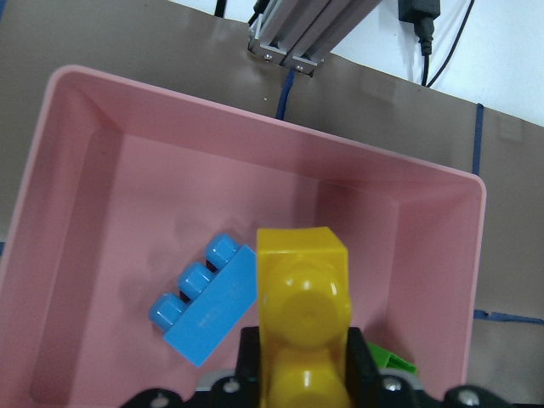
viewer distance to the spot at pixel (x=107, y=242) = 0.322 m
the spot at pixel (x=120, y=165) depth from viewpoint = 0.329 m
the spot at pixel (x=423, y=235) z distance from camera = 0.376 m
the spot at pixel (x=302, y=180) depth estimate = 0.379 m
